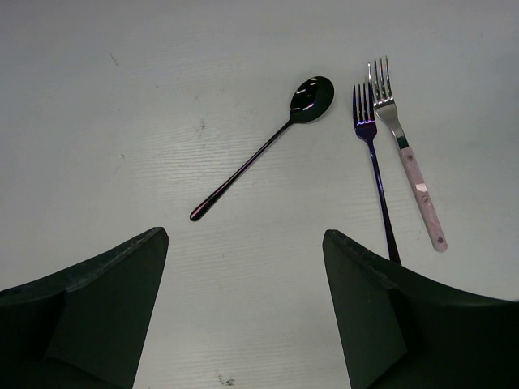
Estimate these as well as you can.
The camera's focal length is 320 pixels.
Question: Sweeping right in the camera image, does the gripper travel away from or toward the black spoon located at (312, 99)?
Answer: Toward.

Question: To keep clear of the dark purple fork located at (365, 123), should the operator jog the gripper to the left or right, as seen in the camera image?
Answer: Left.

